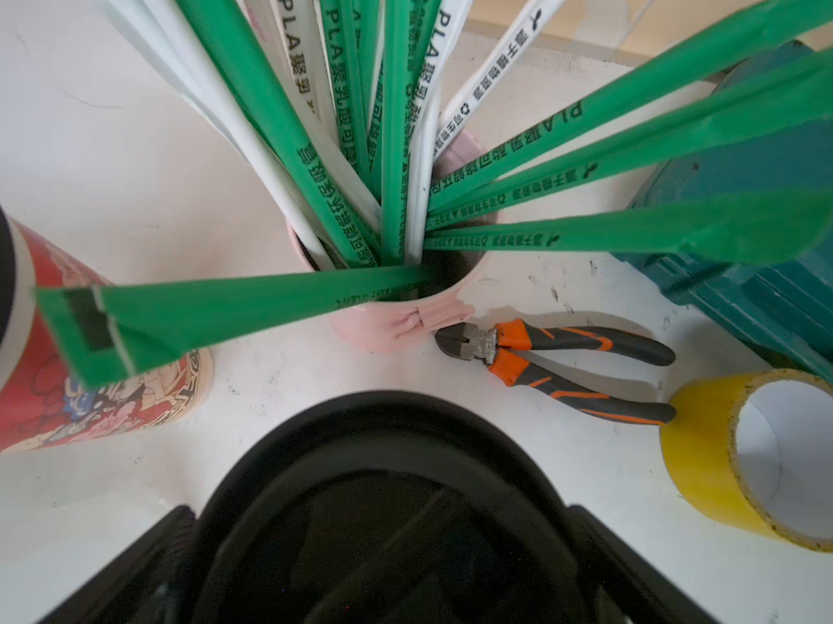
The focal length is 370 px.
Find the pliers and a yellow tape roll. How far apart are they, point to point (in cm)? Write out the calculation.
Pliers: at (463, 341), depth ≈ 25.0 cm
Yellow tape roll: at (772, 452), depth ≈ 24.8 cm
Difference across the image ≈ 22.1 cm
Depth difference = 25.0 − 24.8 = 0.2 cm
Straight-line distance = √(difference across the image² + depth difference²) = √(22.1² + 0.2²) = 22.1 cm
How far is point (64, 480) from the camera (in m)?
0.23
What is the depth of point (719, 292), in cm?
23.5
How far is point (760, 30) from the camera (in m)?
0.09
